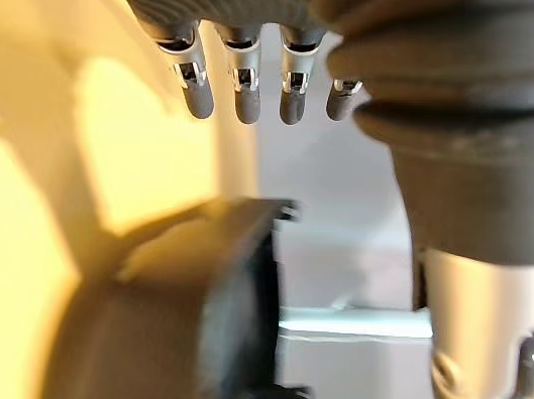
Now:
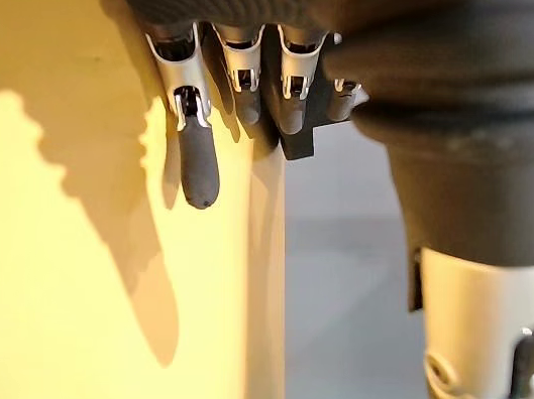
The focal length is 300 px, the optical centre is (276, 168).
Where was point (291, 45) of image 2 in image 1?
on the gripper
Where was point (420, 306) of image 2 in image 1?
on the gripper
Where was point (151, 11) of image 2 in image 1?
on the gripper
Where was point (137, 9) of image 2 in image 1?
on the gripper
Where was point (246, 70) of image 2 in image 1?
on the gripper
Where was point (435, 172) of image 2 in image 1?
on the gripper
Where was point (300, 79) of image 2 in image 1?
on the gripper
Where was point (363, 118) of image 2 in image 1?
on the gripper
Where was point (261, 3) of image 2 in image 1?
on the gripper
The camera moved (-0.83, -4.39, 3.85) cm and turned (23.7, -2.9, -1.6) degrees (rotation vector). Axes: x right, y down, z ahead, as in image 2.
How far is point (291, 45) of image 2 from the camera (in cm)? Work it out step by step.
In image 1: it moves with the camera, so can't triangulate
Depth by eye ≈ 12.6 cm
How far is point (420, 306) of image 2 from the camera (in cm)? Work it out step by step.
In image 1: it moves with the camera, so can't triangulate
Depth by eye ≈ 6.8 cm
